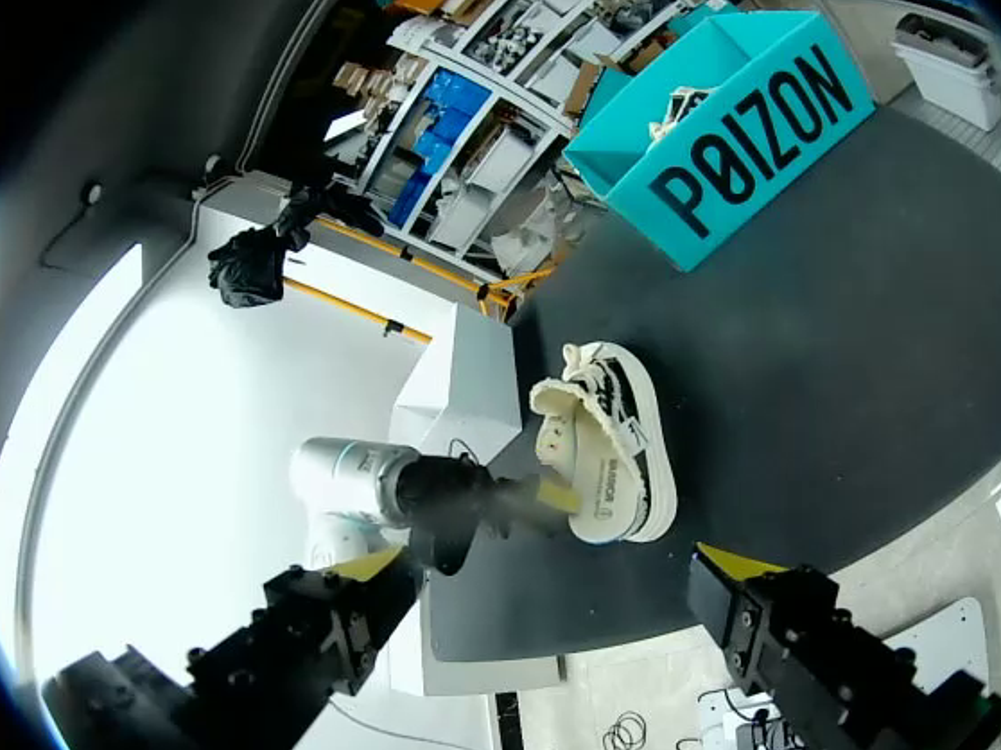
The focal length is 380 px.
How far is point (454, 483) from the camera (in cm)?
35.3
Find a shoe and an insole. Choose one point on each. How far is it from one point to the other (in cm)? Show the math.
Shoe: at (600, 445), depth ≈ 36.9 cm
Insole: at (605, 485), depth ≈ 34.4 cm
Difference in the image plane ≈ 3.5 cm
Depth difference = 36.9 - 34.4 = 2.5 cm
Distance = √(difference in the image plane² + depth difference²) = √(3.5² + 2.5²) = 4.3 cm
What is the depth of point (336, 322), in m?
1.822
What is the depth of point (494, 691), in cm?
110.7
